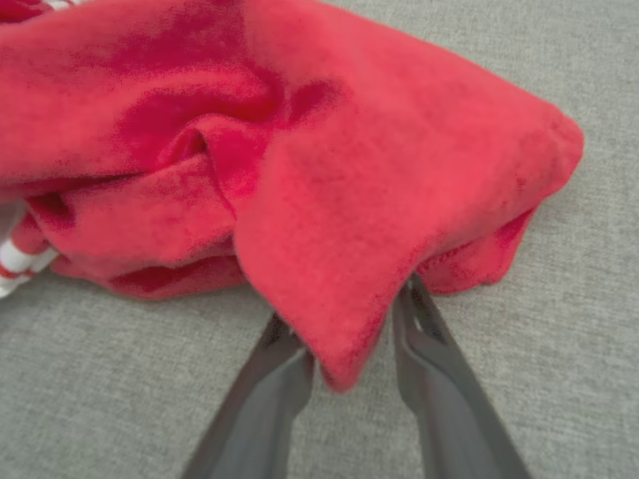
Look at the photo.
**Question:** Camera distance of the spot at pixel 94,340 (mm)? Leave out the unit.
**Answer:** 125

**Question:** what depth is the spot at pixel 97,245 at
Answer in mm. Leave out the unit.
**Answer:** 101

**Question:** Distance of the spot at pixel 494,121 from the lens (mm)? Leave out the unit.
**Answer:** 101

